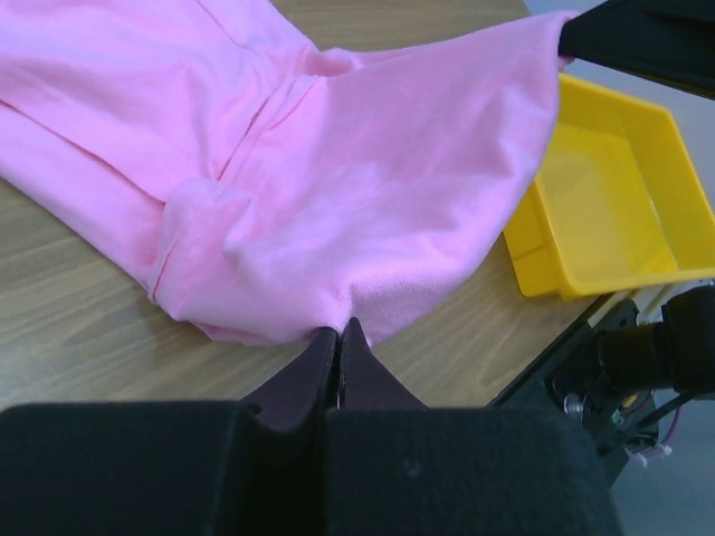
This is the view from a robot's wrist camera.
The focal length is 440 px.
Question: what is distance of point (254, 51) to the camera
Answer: 0.329 meters.

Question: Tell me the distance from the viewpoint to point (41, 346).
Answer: 0.220 meters.

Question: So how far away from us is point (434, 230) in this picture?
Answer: 0.168 meters.

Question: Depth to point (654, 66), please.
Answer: 0.188 meters.

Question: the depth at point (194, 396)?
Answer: 0.250 meters.

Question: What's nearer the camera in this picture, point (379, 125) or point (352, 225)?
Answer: Point (352, 225).

